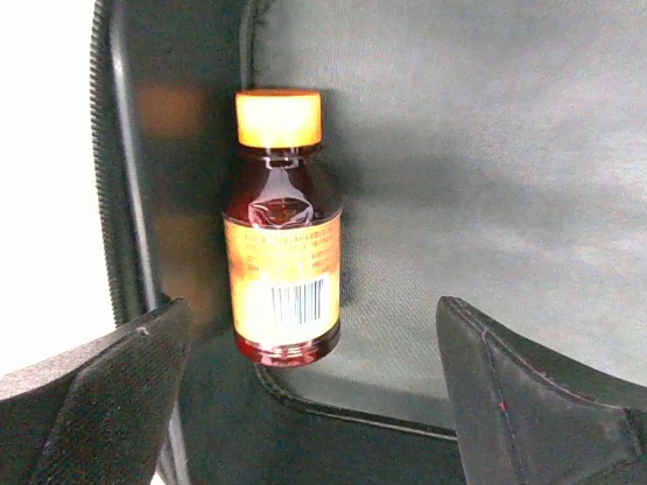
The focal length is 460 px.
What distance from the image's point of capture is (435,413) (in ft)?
0.735

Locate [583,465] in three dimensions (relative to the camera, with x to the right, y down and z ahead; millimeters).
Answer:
(37, 32, 63)

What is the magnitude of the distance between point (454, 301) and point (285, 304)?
0.061 meters

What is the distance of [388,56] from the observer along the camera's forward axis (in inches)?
6.41

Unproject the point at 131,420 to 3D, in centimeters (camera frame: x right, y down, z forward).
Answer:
(-4.4, 4.0, 10.3)

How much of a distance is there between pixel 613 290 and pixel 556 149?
0.063 metres

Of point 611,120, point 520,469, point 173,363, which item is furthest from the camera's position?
point 611,120

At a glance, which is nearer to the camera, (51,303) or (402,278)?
(402,278)

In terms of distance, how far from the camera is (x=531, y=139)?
6.40 inches

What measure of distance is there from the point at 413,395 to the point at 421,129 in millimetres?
129

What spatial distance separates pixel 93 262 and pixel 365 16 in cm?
18.8

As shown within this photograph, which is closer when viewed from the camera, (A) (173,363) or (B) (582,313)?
(A) (173,363)

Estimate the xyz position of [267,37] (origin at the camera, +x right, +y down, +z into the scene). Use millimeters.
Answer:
(-21, -76, 170)

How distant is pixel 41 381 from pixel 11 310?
0.249 meters

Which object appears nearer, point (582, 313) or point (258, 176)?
point (258, 176)

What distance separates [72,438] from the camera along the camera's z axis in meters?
0.081

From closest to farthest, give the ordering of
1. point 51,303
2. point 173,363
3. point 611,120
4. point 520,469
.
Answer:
point 520,469, point 173,363, point 611,120, point 51,303

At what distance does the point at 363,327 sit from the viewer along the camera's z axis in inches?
8.38

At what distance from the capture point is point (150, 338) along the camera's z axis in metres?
0.116

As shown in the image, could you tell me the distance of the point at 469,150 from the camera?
0.169 metres

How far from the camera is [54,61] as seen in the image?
0.205m

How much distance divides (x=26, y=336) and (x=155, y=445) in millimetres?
224

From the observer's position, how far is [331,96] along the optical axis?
0.173 metres
